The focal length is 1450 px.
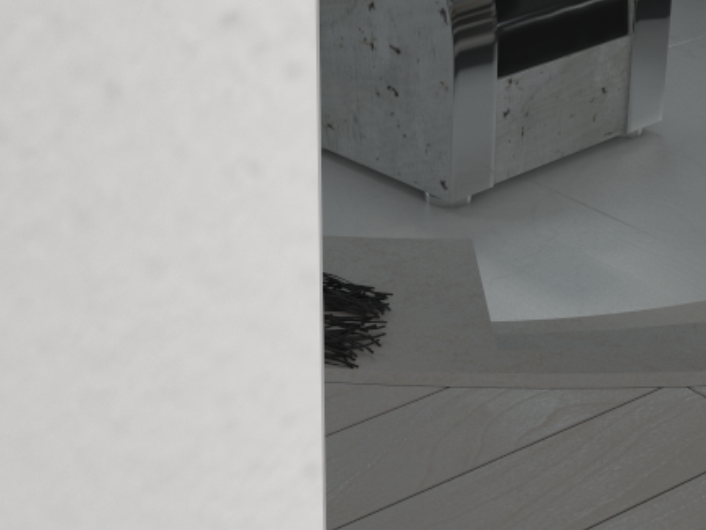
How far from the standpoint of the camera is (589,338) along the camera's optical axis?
242cm

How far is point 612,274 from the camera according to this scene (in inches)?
132

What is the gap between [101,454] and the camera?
0.31 meters

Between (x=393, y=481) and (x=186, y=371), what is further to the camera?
(x=393, y=481)

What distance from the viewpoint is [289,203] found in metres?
0.32

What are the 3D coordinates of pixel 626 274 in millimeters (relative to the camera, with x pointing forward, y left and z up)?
(3365, -609, -18)

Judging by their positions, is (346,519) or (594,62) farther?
(594,62)

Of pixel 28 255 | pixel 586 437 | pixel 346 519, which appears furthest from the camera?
pixel 586 437

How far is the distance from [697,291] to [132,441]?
3.09m

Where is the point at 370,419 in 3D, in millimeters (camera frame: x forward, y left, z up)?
(1564, -17, -163)

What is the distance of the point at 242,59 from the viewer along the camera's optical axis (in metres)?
0.30

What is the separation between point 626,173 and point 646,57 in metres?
0.34

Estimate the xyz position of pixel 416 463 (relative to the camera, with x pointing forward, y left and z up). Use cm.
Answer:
(150, -6, -20)

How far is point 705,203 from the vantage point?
3.71 m

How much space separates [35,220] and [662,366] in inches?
70.7

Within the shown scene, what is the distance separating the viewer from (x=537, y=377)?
5.40 ft

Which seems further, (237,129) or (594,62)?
(594,62)

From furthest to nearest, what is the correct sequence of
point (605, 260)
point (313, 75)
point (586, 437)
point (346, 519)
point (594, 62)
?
point (594, 62), point (605, 260), point (586, 437), point (346, 519), point (313, 75)

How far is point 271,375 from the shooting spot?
0.33m

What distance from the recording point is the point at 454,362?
2.01 metres

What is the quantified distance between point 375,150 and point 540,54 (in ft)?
1.57

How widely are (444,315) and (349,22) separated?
1720mm

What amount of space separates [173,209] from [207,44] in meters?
0.04
